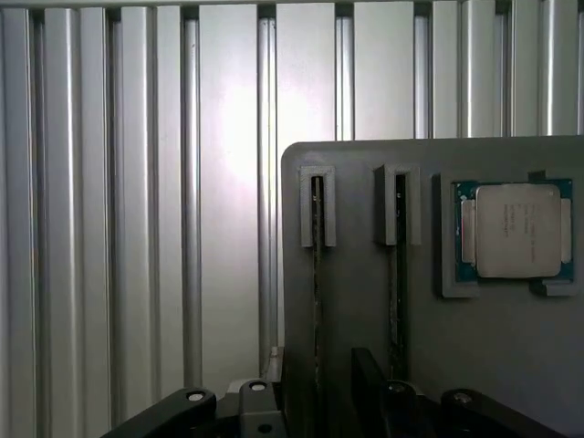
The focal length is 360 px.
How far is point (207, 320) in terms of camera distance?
0.608 ft

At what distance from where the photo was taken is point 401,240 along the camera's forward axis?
0.158 metres

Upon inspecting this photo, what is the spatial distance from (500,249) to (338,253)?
0.073 metres

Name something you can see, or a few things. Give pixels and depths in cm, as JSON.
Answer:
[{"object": "square silver processor chip", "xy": [514, 229], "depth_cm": 16.0}, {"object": "grey holder", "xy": [366, 182], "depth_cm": 17.5}, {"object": "ram", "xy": [316, 274], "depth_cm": 16.9}]

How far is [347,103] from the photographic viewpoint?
0.600 ft

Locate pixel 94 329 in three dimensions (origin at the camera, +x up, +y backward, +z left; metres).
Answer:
(-0.056, -0.187, 0.103)

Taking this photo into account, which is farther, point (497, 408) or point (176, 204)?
point (176, 204)

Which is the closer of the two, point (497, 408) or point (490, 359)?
point (497, 408)

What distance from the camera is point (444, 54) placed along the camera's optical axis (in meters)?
0.181

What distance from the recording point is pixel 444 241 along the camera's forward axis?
16.5 cm

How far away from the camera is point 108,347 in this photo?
0.611ft

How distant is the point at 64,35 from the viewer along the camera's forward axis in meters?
0.185

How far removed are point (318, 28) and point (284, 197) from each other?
88 millimetres

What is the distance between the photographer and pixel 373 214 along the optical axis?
17.5 cm

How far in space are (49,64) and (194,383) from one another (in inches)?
7.25

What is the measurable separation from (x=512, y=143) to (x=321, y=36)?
4.27 inches

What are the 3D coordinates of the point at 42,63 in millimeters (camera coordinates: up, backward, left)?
(85, -188, 132)
